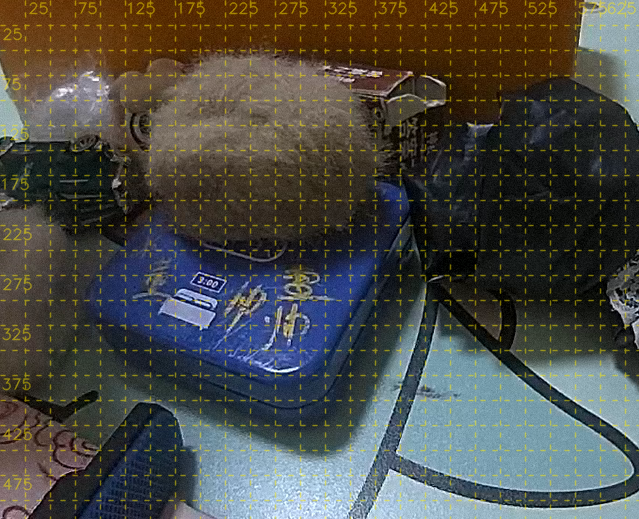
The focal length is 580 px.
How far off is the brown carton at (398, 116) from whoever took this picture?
0.158 meters
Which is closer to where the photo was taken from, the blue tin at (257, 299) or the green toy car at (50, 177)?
the blue tin
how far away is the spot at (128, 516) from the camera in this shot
0.090 meters
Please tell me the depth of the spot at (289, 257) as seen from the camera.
0.136 meters
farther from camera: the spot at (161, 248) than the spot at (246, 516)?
yes
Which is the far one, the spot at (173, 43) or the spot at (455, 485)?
the spot at (173, 43)
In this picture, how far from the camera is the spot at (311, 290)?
0.128 meters
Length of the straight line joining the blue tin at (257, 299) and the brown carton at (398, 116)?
0.068 meters
